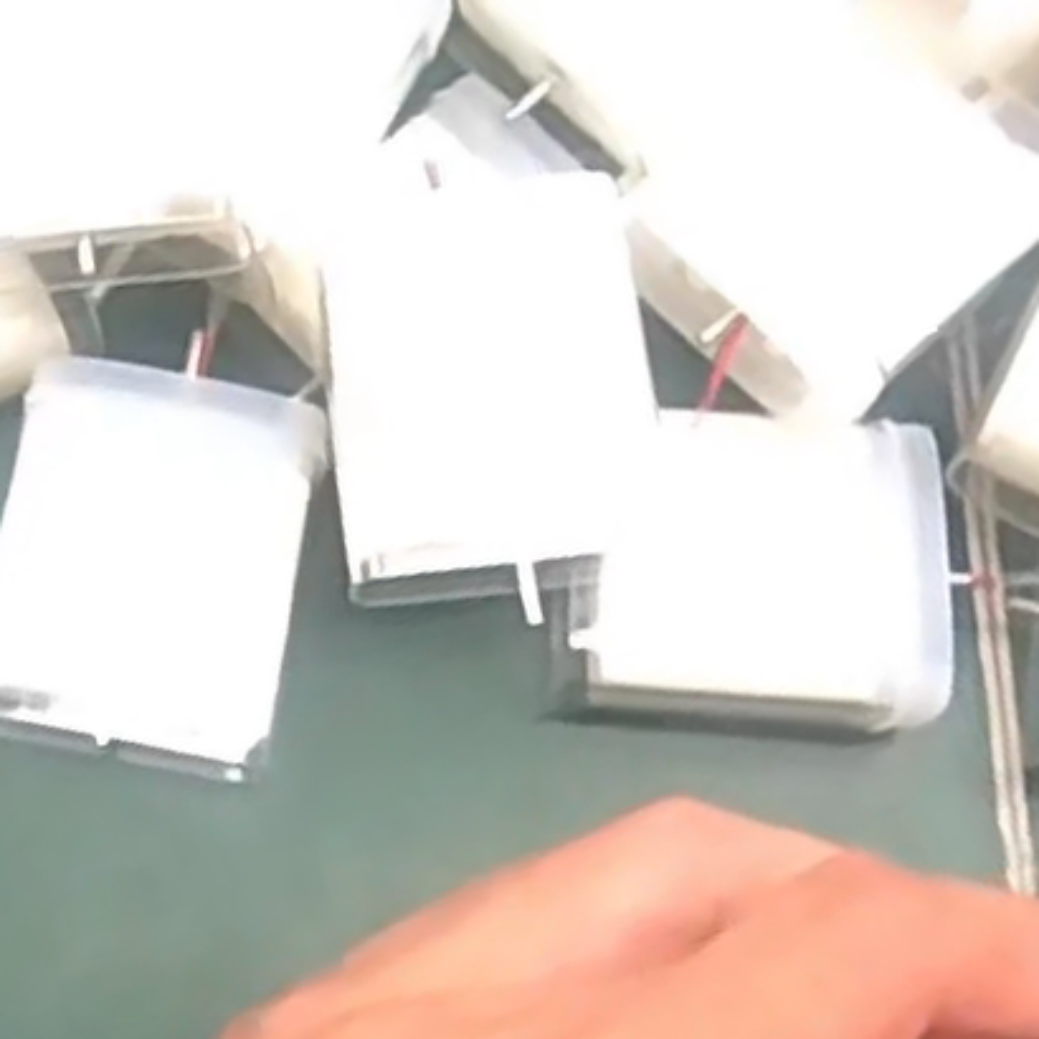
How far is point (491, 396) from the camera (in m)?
0.227
